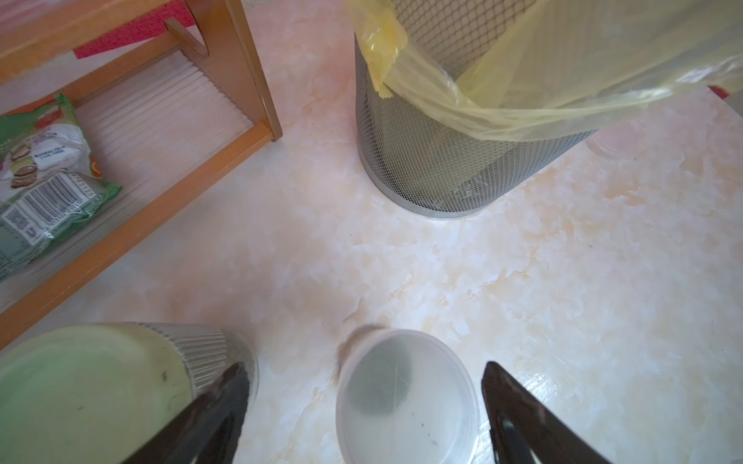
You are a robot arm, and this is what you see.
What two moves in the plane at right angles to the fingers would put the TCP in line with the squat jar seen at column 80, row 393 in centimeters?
11.1 to the left / 1.2 down
